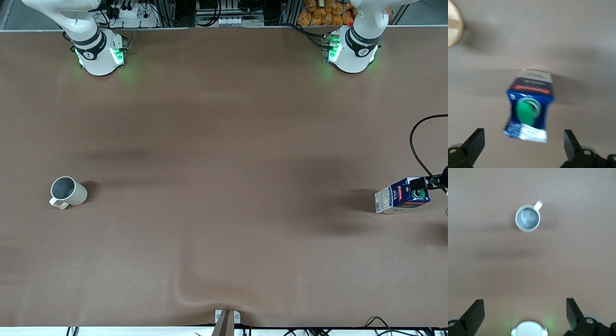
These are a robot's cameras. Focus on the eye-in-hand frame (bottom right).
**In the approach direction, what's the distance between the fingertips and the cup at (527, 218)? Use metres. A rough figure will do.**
approx. 0.41 m

